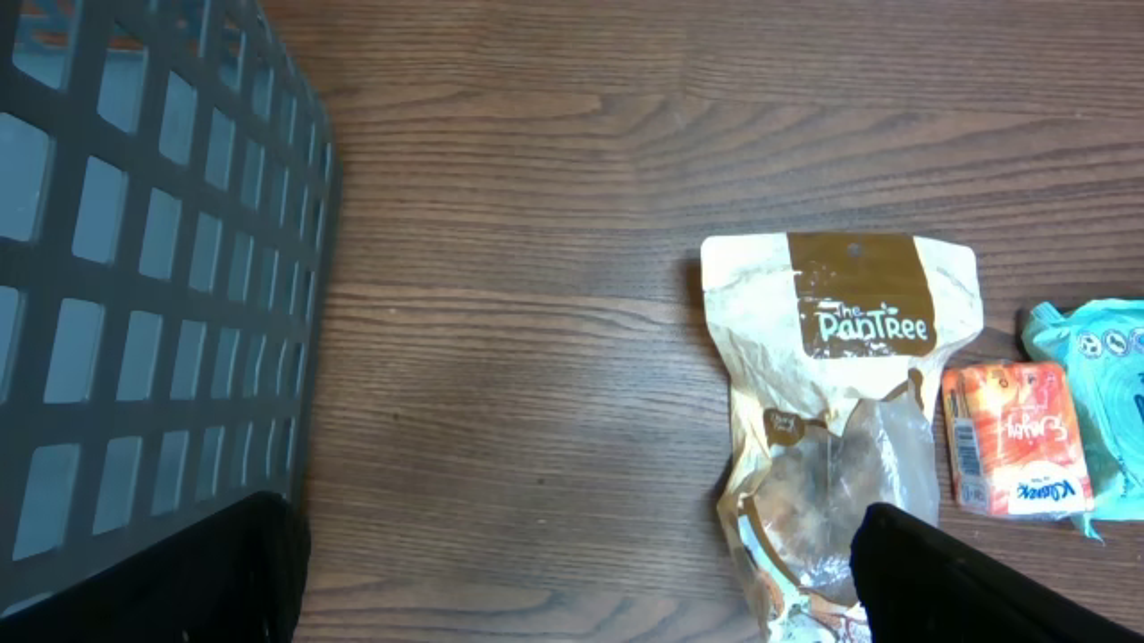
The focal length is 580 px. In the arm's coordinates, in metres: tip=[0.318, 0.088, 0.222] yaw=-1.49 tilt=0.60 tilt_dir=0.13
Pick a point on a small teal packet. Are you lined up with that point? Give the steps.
Small teal packet: at (1091, 340)
Spot straight below the gripper: (584, 443)
Gap right in the image ~ 0.264 m
Gap up in the image ~ 0.056 m
Image right, in the arm's axes = (cos(yaw), sin(yaw)) = (cos(-1.49), sin(-1.49)) = (0.081, -0.997)
Image up, in the arm's axes = (-sin(yaw), cos(yaw)) = (0.997, 0.081)
Move = gap right * image right + gap up * image up = 0.264 * (0.081, -0.997) + 0.056 * (0.997, 0.081) = (0.077, -0.259) m
Goal = tip + move = (0.318, 0.088) + (0.077, -0.259) = (0.395, -0.171) m
Distance to move = sqrt(0.077**2 + (-0.259)**2) = 0.270 m
Lined up (within 0.02 m)? 0.270 >= 0.02, so no
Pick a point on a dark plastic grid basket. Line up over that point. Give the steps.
Dark plastic grid basket: at (172, 170)
Spot straight below the gripper: (584, 443)
Gap right in the image ~ -0.124 m
Gap up in the image ~ 0.089 m
Image right, in the arm's axes = (cos(yaw), sin(yaw)) = (cos(-1.49), sin(-1.49)) = (0.081, -0.997)
Image up, in the arm's axes = (-sin(yaw), cos(yaw)) = (0.997, 0.081)
Move = gap right * image right + gap up * image up = -0.124 * (0.081, -0.997) + 0.089 * (0.997, 0.081) = (0.079, 0.131) m
Goal = tip + move = (0.318, 0.088) + (0.079, 0.131) = (0.397, 0.219) m
Distance to move = sqrt(0.079**2 + 0.131**2) = 0.153 m
Already lined up (within 0.02 m)? 0.153 >= 0.02, so no
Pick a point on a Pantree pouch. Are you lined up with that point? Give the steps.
Pantree pouch: at (844, 311)
Spot straight below the gripper: (584, 443)
Gap right in the image ~ 0.127 m
Gap up in the image ~ 0.066 m
Image right, in the arm's axes = (cos(yaw), sin(yaw)) = (cos(-1.49), sin(-1.49)) = (0.081, -0.997)
Image up, in the arm's axes = (-sin(yaw), cos(yaw)) = (0.997, 0.081)
Move = gap right * image right + gap up * image up = 0.127 * (0.081, -0.997) + 0.066 * (0.997, 0.081) = (0.076, -0.121) m
Goal = tip + move = (0.318, 0.088) + (0.076, -0.121) = (0.394, -0.033) m
Distance to move = sqrt(0.076**2 + (-0.121)**2) = 0.143 m
Lined up (within 0.02 m)? 0.143 >= 0.02, so no
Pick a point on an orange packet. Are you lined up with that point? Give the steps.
Orange packet: at (1010, 413)
Spot straight below the gripper: (584, 443)
Gap right in the image ~ 0.216 m
Gap up in the image ~ 0.018 m
Image right, in the arm's axes = (cos(yaw), sin(yaw)) = (cos(-1.49), sin(-1.49)) = (0.081, -0.997)
Image up, in the arm's axes = (-sin(yaw), cos(yaw)) = (0.997, 0.081)
Move = gap right * image right + gap up * image up = 0.216 * (0.081, -0.997) + 0.018 * (0.997, 0.081) = (0.035, -0.214) m
Goal = tip + move = (0.318, 0.088) + (0.035, -0.214) = (0.353, -0.126) m
Distance to move = sqrt(0.035**2 + (-0.214)**2) = 0.217 m
Lined up (within 0.02 m)? 0.217 >= 0.02, so no
